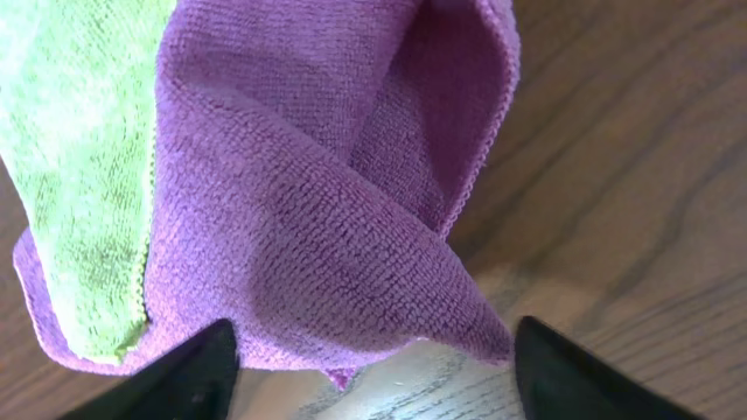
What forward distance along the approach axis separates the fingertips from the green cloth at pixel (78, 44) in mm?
73 mm
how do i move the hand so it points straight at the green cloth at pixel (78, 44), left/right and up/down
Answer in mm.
left by 104 mm, up by 69 mm
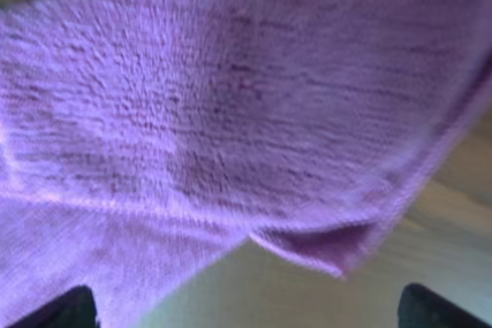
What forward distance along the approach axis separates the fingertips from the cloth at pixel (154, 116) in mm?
61 mm
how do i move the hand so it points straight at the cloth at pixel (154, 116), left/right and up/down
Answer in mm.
left by 32 mm, up by 35 mm
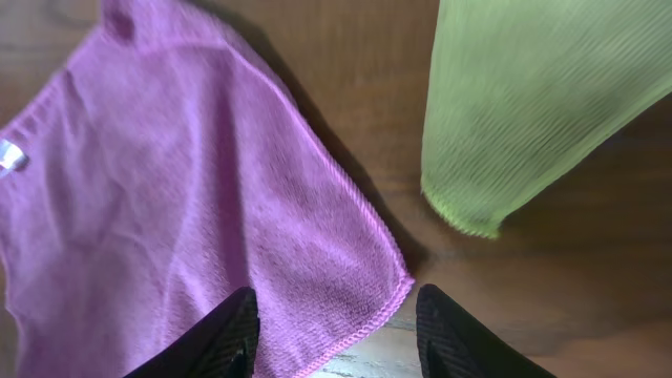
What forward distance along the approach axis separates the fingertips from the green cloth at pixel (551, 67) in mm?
58 mm
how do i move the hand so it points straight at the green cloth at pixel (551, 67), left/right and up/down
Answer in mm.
right by 79 mm, up by 60 mm
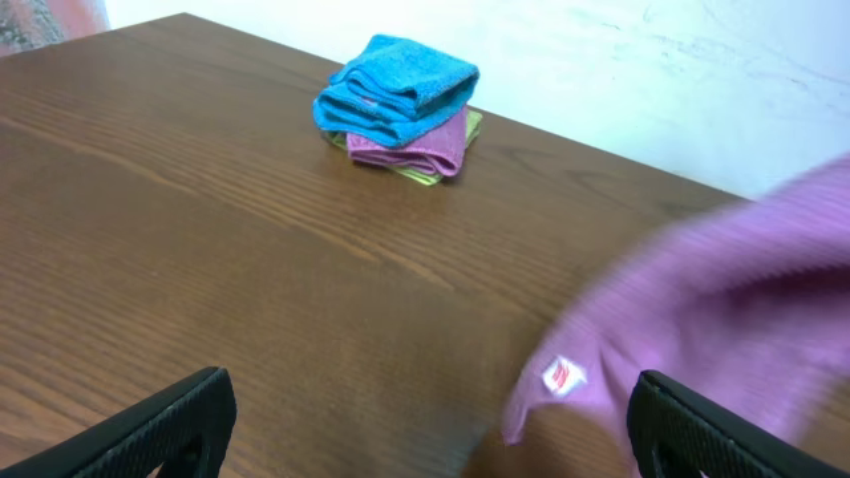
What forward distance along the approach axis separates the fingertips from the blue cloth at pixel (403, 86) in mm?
334 mm
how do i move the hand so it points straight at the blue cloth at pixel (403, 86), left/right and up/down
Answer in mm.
left by 23 mm, up by 26 mm
